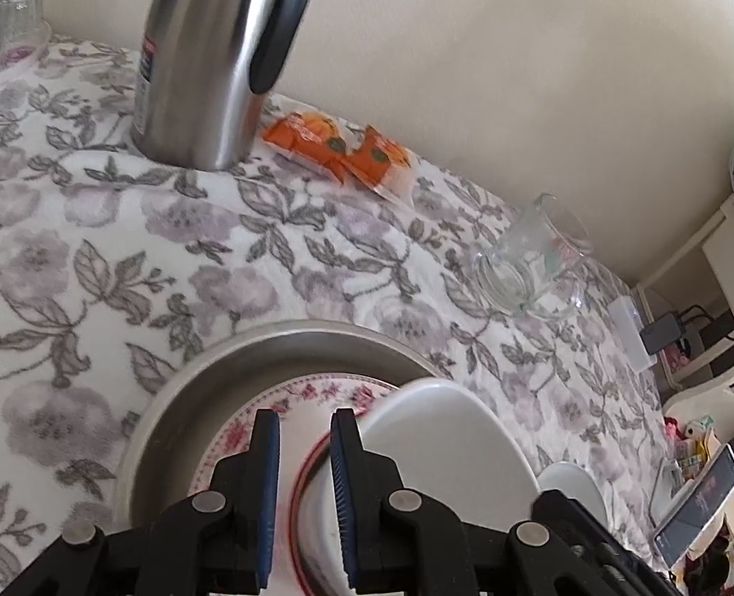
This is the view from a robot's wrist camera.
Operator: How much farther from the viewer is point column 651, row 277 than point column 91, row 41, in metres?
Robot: 0.261
